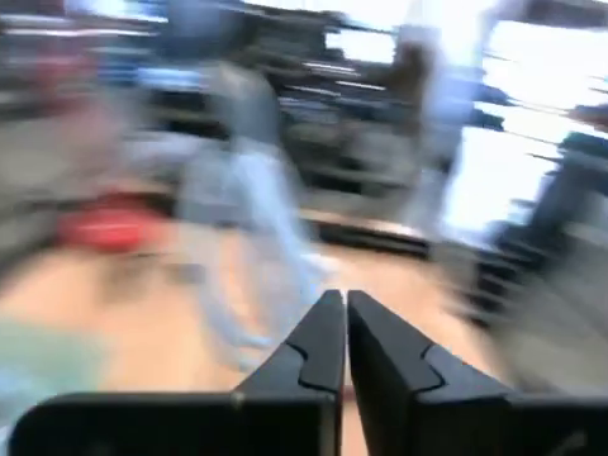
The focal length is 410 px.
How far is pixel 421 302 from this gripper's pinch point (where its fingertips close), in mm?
647

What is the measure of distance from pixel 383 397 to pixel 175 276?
62.2cm

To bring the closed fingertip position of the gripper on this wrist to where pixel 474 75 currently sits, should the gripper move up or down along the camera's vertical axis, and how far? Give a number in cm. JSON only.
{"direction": "up", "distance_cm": 96.0}

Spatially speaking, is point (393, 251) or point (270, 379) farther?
point (393, 251)

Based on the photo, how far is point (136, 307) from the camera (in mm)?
570

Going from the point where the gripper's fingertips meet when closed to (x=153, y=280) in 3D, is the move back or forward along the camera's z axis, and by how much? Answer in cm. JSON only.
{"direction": "forward", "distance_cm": 52.5}

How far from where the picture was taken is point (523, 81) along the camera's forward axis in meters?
2.466

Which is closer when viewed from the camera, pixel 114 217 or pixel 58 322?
pixel 58 322

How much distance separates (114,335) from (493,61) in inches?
105.40

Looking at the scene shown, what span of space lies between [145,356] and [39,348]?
4.66 inches

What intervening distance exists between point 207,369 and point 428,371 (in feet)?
1.558

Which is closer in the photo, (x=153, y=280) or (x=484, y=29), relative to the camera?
(x=153, y=280)

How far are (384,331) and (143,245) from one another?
70.4 cm

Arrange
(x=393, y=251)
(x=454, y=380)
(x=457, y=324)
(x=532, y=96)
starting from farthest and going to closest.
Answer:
(x=532, y=96) > (x=393, y=251) > (x=457, y=324) > (x=454, y=380)

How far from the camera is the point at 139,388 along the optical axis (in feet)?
1.481

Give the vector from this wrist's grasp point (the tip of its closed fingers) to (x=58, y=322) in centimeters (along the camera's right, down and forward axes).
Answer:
(-32.3, 10.1, 40.9)

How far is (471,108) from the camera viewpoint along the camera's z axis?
255.0cm

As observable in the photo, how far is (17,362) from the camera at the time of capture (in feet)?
1.477

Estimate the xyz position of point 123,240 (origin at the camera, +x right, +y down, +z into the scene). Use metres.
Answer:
(-0.311, 0.021, 0.704)

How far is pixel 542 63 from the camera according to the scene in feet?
7.978

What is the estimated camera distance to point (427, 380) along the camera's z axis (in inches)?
2.39

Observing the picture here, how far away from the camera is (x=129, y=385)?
1.484ft

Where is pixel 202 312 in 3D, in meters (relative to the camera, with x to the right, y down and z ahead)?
(-0.147, 0.121, 0.587)

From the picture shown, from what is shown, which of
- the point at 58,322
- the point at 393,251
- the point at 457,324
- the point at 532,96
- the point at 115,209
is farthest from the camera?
the point at 532,96

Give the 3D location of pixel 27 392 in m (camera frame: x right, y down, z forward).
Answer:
(-0.289, 0.171, 0.421)

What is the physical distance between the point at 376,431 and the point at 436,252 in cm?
88.1

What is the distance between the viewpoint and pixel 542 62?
2.431 metres
